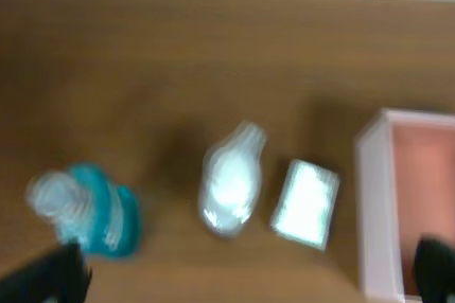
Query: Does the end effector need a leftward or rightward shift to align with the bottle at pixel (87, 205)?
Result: Left, that's it.
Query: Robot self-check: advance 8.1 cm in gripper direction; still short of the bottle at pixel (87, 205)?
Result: yep
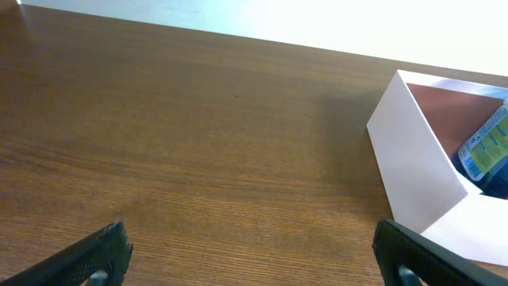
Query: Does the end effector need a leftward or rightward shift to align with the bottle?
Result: Right, that's it.
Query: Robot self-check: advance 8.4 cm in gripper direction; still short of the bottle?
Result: yep
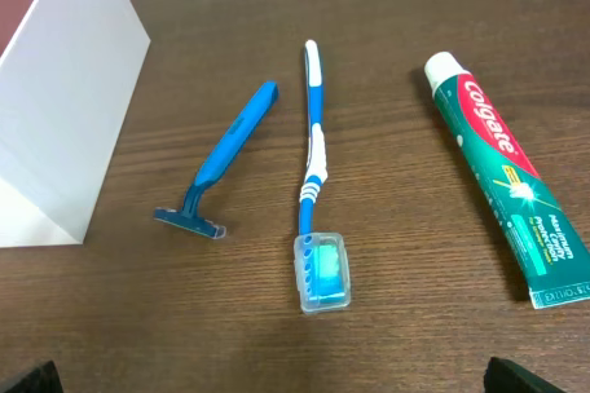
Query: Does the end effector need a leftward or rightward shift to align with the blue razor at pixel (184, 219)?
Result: Left, that's it.
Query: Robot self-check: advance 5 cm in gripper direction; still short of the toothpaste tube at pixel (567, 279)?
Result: yep
